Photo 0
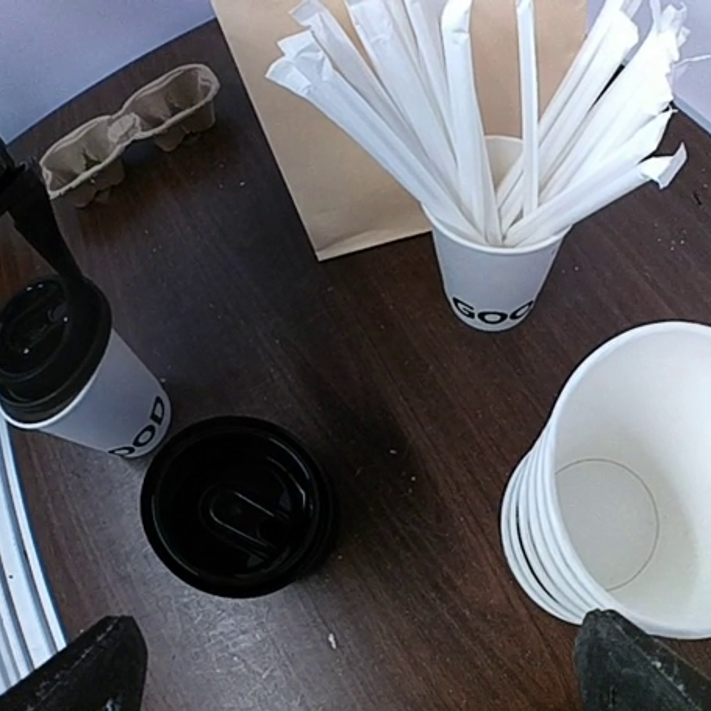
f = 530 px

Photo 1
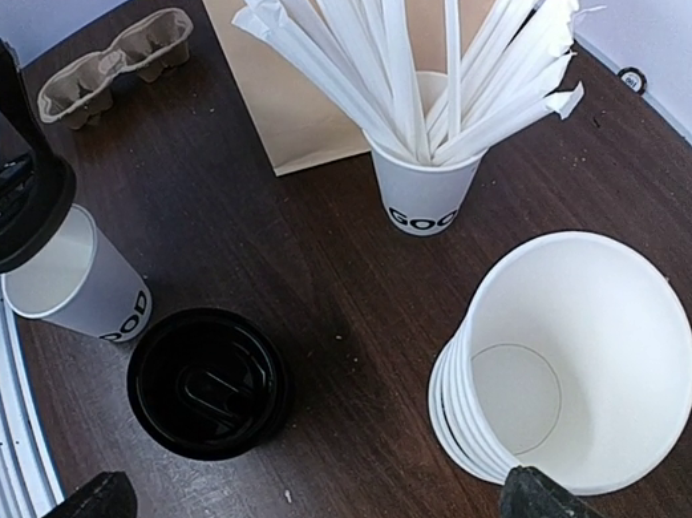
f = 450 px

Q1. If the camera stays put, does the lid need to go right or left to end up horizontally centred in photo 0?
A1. right

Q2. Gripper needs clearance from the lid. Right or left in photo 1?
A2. right

